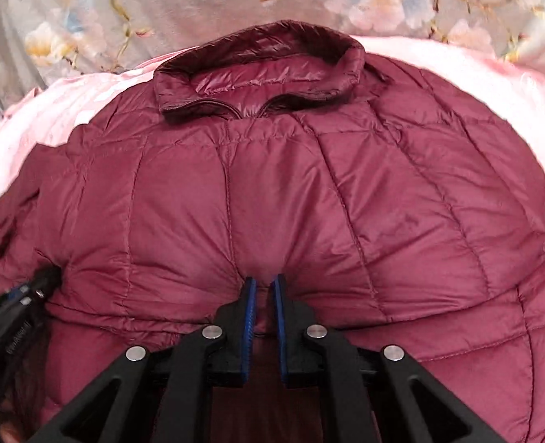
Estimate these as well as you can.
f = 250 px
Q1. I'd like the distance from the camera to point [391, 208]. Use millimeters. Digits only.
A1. 124

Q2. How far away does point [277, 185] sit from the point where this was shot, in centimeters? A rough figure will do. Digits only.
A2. 15

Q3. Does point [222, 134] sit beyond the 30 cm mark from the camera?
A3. No

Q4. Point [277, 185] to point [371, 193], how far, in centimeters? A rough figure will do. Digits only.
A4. 5

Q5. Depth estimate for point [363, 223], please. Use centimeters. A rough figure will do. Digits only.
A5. 12

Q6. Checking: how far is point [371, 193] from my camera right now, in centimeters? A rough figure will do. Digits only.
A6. 13

